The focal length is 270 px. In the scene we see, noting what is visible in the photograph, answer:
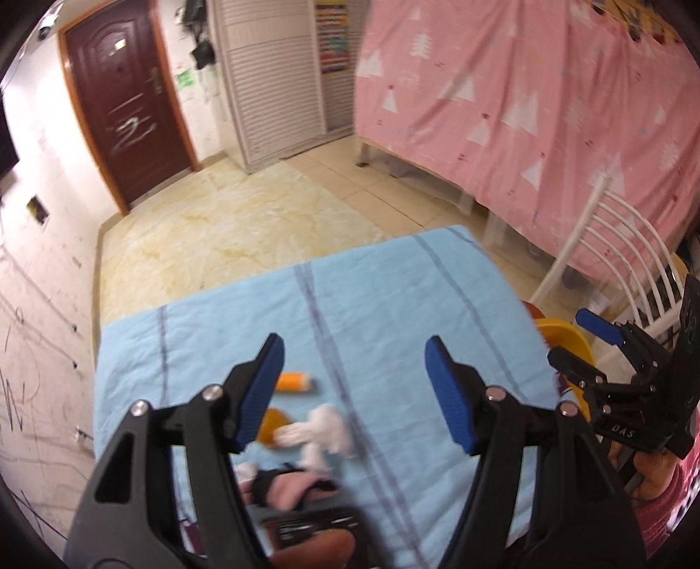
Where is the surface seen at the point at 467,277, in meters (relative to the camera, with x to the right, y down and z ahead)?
(0.144, 0.001, 0.322)

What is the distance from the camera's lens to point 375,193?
170.4 cm

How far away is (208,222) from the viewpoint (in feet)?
5.275

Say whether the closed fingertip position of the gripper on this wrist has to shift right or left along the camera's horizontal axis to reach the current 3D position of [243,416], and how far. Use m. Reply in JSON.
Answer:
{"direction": "left", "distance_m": 0.032}

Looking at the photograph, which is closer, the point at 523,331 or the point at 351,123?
the point at 523,331

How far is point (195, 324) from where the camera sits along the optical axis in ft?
0.944

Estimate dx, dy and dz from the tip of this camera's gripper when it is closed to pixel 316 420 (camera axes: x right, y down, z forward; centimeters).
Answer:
(-3.1, 8.4, 6.8)

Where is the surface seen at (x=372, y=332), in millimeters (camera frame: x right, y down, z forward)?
(19, 59, 282)

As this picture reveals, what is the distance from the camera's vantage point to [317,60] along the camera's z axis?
63.48 inches

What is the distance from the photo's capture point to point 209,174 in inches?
80.15

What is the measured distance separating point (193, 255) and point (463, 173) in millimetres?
1610

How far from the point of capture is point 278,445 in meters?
0.186

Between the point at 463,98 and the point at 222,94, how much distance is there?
1.609 meters

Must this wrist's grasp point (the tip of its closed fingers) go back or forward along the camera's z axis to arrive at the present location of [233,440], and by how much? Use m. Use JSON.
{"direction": "back", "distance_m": 0.074}

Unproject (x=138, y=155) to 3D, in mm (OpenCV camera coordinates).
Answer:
(-1887, -1064, 1614)

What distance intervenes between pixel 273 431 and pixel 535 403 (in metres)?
0.260

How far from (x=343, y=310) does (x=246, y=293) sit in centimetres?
12.2

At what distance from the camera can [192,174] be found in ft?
6.804

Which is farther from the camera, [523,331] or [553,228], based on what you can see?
[553,228]

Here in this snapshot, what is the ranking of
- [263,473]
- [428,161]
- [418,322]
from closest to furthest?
[263,473] → [418,322] → [428,161]

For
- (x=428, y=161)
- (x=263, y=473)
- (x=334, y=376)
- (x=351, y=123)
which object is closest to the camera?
(x=263, y=473)

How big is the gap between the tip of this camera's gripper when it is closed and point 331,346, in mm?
150

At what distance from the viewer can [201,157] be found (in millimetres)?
2080

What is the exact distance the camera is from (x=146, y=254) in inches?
57.25

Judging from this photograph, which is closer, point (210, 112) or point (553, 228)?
point (553, 228)

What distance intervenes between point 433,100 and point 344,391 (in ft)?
4.876

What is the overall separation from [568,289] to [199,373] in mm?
1676
